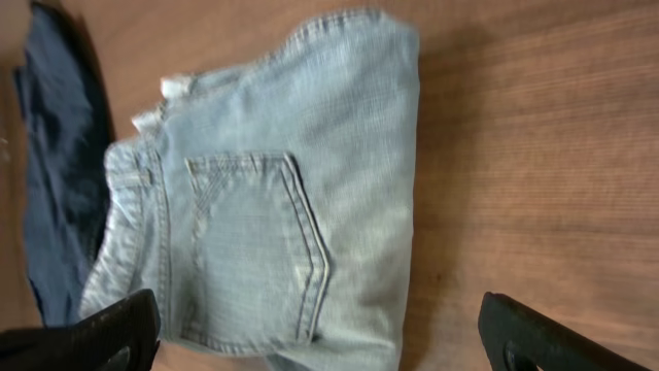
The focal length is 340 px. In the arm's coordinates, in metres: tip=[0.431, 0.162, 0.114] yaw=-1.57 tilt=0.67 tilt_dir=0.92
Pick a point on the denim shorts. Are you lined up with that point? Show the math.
Denim shorts: at (262, 173)
Spot straight below the gripper: (438, 235)
Gap right in the image: about -0.095 m
Gap up in the image: about 0.036 m
Image right, in the arm's axes = (cos(yaw), sin(yaw)) = (cos(-1.57), sin(-1.57)) = (0.001, -1.000)
Image up, in the arm's axes = (-sin(yaw), cos(yaw)) = (1.000, 0.001)
Move = gap right * image right + gap up * image up = -0.095 * (0.001, -1.000) + 0.036 * (1.000, 0.001) = (0.036, 0.095) m
Target = tip + move = (0.431, 0.162) + (0.036, 0.095) = (0.467, 0.257) m
Length of the move = sqrt(0.036^2 + 0.095^2) = 0.102 m
Lined up (within 0.02 m)? 0.102 >= 0.02, so no
